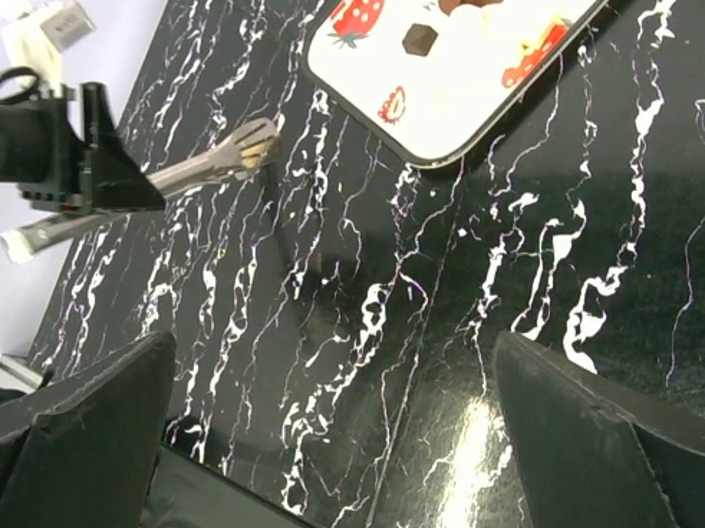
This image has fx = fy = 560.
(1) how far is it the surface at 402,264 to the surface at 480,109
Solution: about 0.146 meters
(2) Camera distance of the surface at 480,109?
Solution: about 0.477 meters
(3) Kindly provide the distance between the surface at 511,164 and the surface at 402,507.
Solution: about 0.278 meters
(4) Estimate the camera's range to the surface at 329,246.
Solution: about 0.532 meters
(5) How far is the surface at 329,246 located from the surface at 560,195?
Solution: about 0.210 meters
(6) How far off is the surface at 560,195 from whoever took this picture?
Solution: about 0.423 meters
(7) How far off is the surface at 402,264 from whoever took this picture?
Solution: about 0.481 meters
